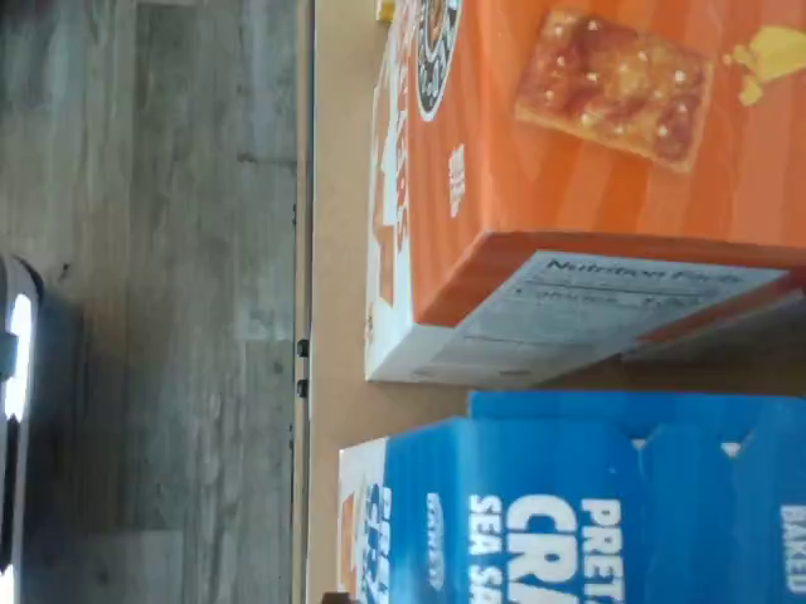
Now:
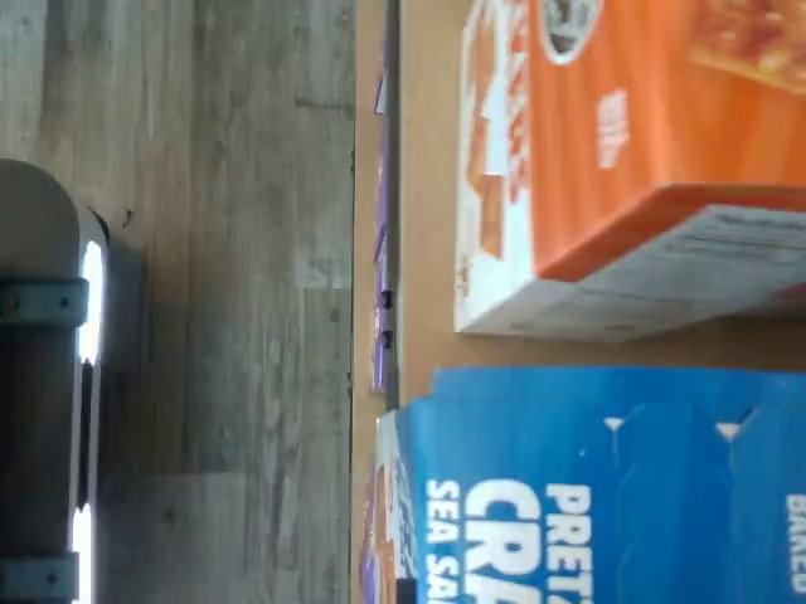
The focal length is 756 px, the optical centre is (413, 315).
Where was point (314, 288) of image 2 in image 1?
[256, 341]
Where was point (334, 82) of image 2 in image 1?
[277, 137]
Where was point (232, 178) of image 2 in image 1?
[173, 230]
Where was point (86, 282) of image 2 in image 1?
[14, 337]
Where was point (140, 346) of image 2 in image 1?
[74, 402]
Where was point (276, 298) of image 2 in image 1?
[216, 351]
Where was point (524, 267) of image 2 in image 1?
[408, 313]
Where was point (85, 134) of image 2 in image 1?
[22, 187]
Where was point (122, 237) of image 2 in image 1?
[58, 291]
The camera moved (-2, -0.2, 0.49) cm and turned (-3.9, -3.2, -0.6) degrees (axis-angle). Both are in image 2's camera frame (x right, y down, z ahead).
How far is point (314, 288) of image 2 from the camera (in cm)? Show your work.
Match in image 1: (256, 341)
Lens distortion: small
Corrected for the turn = (256, 341) rotated by (3.9, 3.2, 0.6) degrees = (300, 288)
Parallax in x = 300 - 314 = -14 px
Pixels from centre = 300 - 413 = -113 px
Depth = (focal length × move right - pixels from centre × move ahead) / parallax = (756 × (-2) - (-113) × 0.49) / (-14) = (-1512 - (-55.37)) / (-14) = -1456.63 / (-14) = 104.0 cm
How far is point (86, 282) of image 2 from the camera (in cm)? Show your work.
Match in image 1: (14, 337)
Lens distortion: small
Corrected for the turn = (14, 337) rotated by (3.9, 3.2, 0.6) degrees = (66, 282)
Parallax in x = 66 - 86 = -20 px
Pixels from centre = 66 - 413 = -347 px
Depth = (focal length × move right - pixels from centre × move ahead) / parallax = (756 × (-2) - (-347) × 0.49) / (-20) = (-1512 - (-170.03)) / (-20) = -1341.97 / (-20) = 67.1 cm
